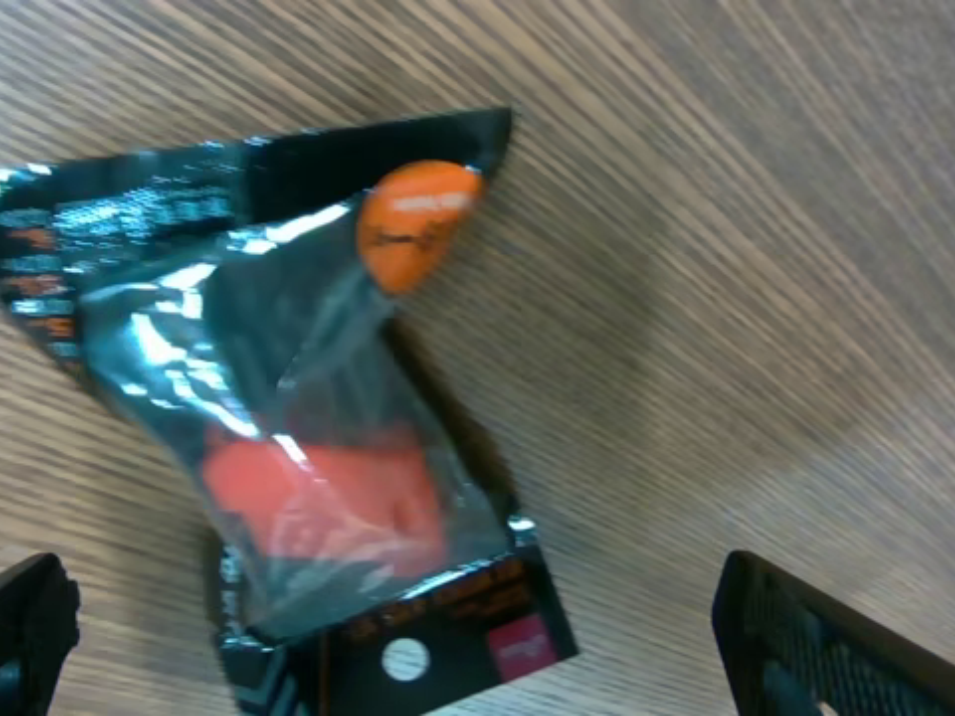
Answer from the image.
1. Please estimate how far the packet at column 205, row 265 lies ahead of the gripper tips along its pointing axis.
1.7 cm
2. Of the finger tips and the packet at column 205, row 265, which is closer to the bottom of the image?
the finger tips
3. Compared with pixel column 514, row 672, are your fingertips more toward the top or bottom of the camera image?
top
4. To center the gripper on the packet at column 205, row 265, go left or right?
left
